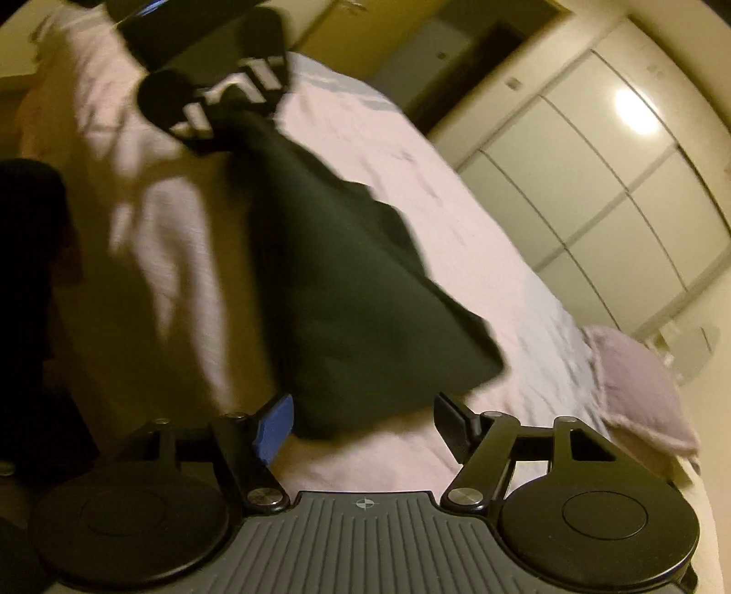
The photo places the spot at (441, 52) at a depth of 243 cm.
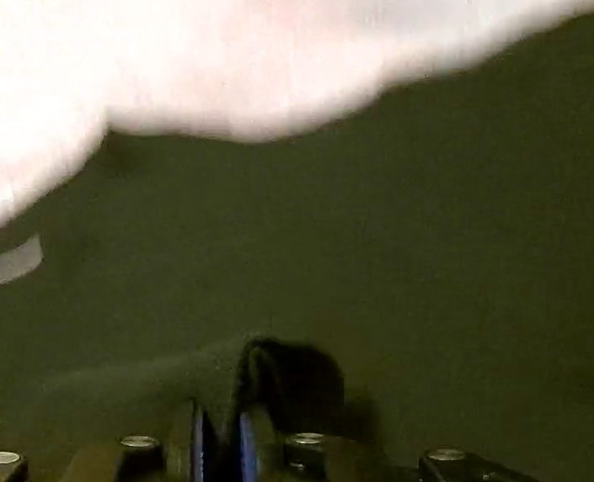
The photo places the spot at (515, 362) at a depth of 18 cm.
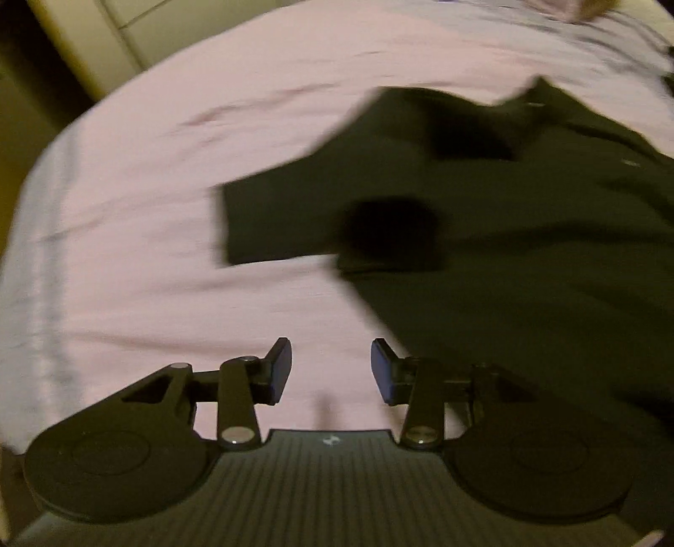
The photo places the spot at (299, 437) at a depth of 6 cm.
